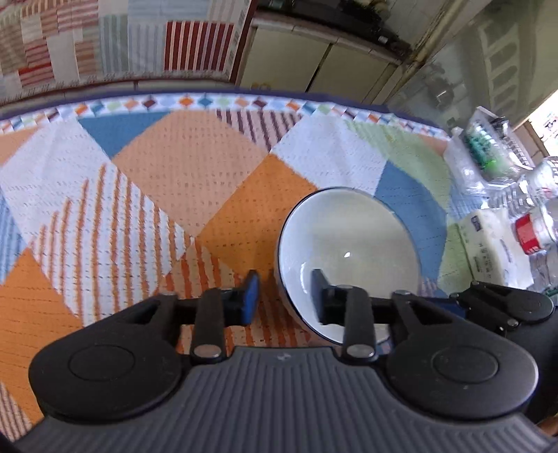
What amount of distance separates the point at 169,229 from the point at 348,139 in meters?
0.24

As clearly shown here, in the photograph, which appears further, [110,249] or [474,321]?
[110,249]

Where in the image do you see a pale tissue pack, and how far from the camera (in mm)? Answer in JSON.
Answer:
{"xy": [488, 244], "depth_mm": 259}

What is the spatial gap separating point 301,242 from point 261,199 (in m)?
0.09

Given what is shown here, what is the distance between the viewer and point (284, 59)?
0.96 m

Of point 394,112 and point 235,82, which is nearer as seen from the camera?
point 394,112

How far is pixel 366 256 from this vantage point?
0.18 meters

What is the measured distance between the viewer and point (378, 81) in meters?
1.13

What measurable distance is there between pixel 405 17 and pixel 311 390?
1489 mm

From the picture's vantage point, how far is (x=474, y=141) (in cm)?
31.8

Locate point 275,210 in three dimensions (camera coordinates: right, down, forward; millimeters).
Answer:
(-7, -5, 242)

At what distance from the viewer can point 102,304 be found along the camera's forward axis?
15.8 cm

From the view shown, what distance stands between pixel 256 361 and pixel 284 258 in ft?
0.33

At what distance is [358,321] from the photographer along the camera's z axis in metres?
0.07

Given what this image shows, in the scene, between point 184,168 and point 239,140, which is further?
point 239,140

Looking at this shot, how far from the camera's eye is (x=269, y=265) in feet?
0.71

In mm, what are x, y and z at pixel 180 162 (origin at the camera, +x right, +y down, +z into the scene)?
(-99, -52, 235)

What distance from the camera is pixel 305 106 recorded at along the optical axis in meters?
0.33
